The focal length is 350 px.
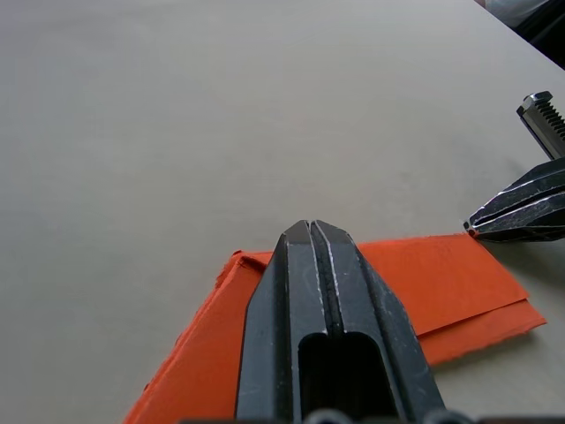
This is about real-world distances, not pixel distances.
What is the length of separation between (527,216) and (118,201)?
0.138m

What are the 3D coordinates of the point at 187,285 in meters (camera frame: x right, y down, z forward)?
(-0.023, 0.019, 0.086)

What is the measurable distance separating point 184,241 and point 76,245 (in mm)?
26

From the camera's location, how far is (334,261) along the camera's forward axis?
67 mm

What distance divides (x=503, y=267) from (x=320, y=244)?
0.100m

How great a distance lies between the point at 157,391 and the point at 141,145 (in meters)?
0.070

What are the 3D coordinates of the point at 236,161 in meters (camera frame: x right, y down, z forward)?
(-0.015, -0.016, 0.115)

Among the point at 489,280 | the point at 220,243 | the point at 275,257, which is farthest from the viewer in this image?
the point at 489,280

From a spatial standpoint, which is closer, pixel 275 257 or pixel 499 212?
pixel 275 257

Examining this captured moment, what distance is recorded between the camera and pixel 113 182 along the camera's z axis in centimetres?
9.8

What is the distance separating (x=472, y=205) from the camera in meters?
0.129

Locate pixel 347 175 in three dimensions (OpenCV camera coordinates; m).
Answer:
(0.023, -0.012, 0.126)

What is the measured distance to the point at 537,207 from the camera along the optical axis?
128 mm

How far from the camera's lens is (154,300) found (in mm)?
82

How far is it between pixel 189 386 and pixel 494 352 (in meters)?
0.086

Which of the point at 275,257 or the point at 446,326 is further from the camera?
the point at 446,326

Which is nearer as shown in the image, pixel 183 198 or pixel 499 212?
pixel 183 198

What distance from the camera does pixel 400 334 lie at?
0.189 ft

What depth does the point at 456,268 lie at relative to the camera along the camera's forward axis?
12.6 cm

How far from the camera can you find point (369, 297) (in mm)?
61

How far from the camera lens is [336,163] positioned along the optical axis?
0.422 feet

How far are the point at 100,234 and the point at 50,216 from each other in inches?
0.52

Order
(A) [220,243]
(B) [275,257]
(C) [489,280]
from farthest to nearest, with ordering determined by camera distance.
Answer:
(C) [489,280]
(A) [220,243]
(B) [275,257]
